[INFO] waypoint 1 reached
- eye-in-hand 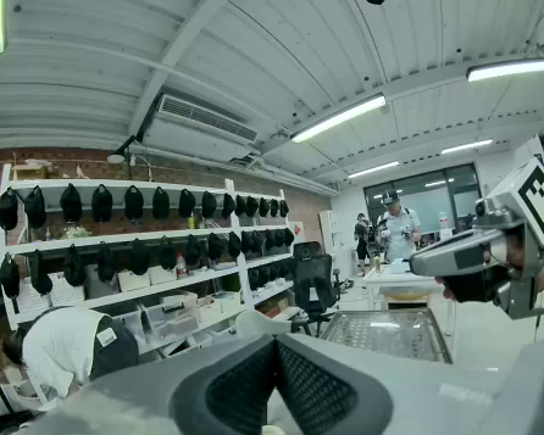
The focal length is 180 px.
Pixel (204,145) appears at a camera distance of 2.2 meters.
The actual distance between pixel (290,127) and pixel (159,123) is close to 1.8 meters.
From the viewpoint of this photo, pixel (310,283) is 1.9 meters away.
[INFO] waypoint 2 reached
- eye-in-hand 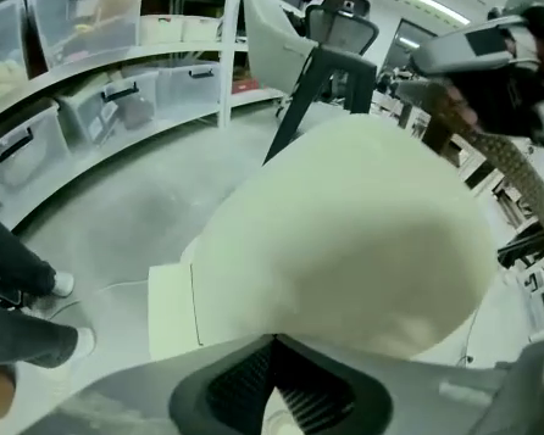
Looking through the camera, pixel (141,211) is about 0.7 meters away.
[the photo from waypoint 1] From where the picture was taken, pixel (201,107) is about 1.7 meters away.
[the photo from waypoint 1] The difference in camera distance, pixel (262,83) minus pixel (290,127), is -0.9 meters.
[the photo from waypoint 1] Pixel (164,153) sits 2.0 meters from the camera.
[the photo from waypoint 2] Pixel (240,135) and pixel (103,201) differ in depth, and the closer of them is pixel (103,201).
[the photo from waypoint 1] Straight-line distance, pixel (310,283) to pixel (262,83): 2.2 meters.
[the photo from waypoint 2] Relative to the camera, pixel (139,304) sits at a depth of 0.5 meters.
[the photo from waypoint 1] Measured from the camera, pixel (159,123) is 1.6 meters away.
